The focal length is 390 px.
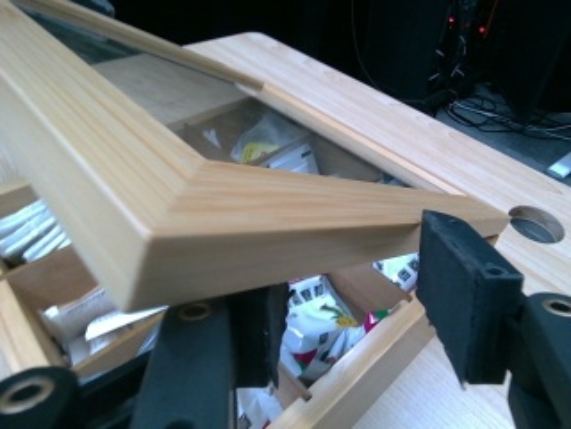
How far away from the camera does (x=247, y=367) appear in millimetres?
76

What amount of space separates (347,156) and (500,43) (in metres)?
1.869

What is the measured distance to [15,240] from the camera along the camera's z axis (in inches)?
9.05

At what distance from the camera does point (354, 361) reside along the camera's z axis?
0.164 m

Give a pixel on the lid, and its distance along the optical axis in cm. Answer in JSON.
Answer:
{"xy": [238, 215], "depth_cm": 6.7}

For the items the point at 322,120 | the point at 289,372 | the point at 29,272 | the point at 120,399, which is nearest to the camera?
the point at 120,399

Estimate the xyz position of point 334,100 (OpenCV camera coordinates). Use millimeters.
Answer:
(64, -147, 498)

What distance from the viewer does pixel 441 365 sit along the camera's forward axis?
239 millimetres

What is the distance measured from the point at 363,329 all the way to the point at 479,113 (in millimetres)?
1941

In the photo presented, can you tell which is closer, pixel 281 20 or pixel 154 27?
pixel 154 27

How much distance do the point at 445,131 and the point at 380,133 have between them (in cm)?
8.2

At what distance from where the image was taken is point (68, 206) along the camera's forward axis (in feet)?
0.230

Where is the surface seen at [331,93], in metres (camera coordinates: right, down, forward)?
(0.061, -0.160, 0.511)

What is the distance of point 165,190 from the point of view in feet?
0.215

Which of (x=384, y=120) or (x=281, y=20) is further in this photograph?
(x=281, y=20)

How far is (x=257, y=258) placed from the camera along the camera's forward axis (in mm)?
69

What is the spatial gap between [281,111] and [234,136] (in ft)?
0.142

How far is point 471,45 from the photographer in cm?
177.9
